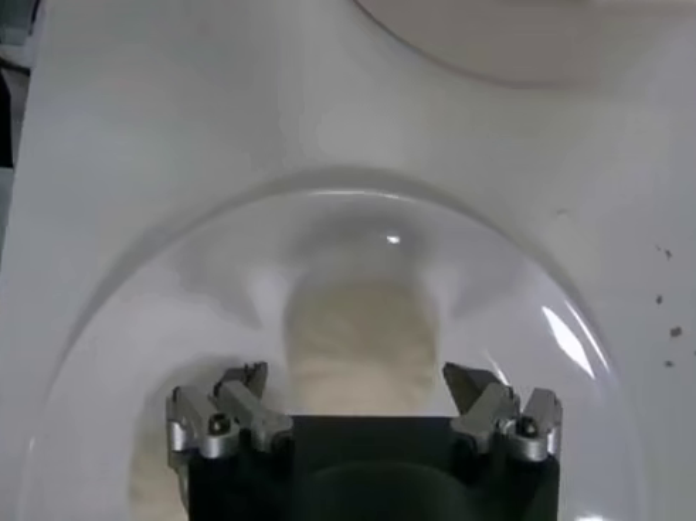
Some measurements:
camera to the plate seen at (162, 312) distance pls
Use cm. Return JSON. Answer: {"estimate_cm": 24.3}
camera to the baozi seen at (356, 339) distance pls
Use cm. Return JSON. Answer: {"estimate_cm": 26.5}
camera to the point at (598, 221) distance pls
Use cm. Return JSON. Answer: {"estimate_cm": 30.2}
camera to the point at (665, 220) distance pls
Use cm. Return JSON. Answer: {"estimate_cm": 30.8}
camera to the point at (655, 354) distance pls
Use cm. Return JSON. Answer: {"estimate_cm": 29.4}
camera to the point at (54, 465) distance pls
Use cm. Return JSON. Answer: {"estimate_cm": 22.4}
